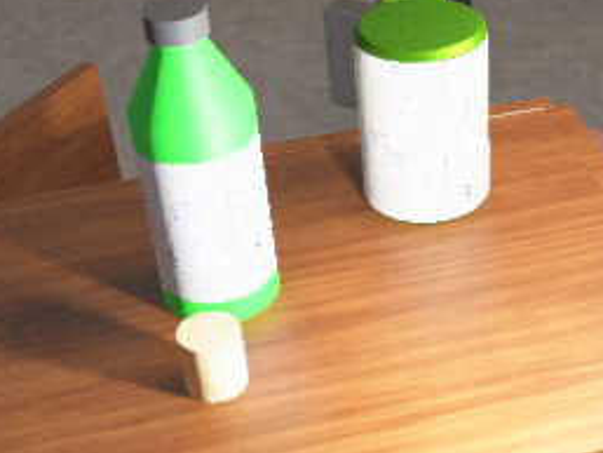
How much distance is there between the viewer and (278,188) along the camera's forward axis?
0.78 m

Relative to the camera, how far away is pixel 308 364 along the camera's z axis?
644 millimetres

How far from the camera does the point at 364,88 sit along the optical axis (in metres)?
0.70

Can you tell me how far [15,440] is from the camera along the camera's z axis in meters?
0.62

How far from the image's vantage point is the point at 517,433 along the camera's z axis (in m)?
0.59

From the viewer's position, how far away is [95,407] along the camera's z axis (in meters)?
0.63

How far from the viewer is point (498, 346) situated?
2.105 feet
